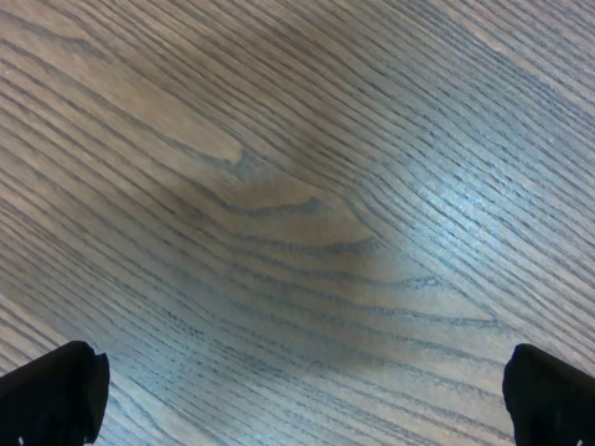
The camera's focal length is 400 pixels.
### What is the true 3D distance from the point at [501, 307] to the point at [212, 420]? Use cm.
14.3

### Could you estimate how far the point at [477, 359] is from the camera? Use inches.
7.1

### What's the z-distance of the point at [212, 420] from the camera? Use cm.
19.0

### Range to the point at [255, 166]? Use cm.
17.5

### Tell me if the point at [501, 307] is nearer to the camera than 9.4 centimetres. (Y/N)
N

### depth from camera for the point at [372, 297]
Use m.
0.179

